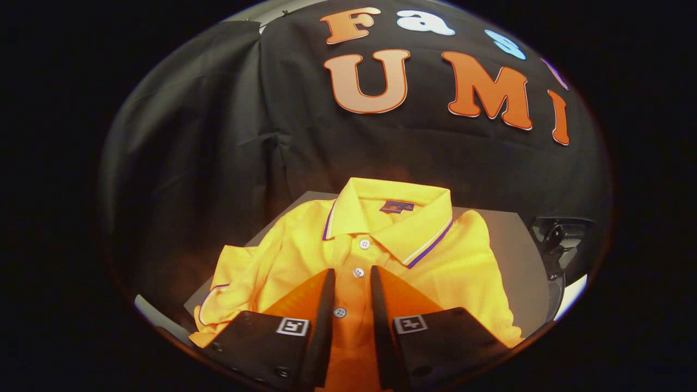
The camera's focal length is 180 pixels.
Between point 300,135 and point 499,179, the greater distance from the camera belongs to point 300,135.
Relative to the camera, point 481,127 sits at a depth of 18.8 in.
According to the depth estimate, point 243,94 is 20.1 in from the camera.
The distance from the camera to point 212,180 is 20.6 in.
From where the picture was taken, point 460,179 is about 24.9 in away.
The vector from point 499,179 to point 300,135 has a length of 36.0 in.
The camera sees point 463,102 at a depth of 17.8 in.
